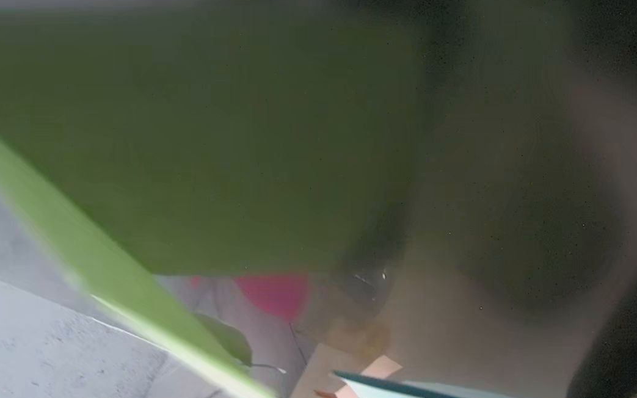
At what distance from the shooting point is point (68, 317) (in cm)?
72.1

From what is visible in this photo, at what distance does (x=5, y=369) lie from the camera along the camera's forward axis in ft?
2.178

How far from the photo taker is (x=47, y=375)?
0.684 meters

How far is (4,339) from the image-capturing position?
0.677 meters

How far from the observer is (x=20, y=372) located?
2.199 feet

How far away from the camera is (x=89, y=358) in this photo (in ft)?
2.346

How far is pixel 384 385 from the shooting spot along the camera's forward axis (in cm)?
15.1

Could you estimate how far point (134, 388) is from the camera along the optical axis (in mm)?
726

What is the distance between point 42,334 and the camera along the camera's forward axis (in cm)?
69.9
